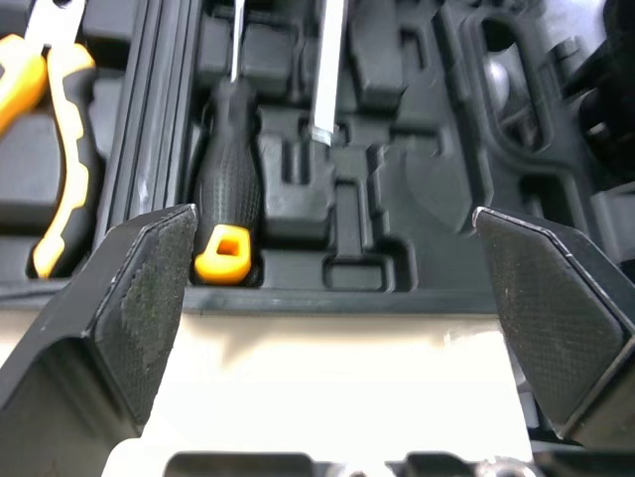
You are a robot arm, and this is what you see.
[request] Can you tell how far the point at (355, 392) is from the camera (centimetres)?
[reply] About 14.0 cm from the camera.
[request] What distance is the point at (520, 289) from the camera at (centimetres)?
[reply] Somewhere near 8.1 cm.
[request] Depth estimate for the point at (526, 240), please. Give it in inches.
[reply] I'd estimate 3.1 in.
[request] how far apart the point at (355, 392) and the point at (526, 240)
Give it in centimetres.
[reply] That's roughly 8.8 cm.
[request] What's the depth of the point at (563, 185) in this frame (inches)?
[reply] Depth: 7.0 in.
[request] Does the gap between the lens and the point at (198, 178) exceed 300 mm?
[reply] no
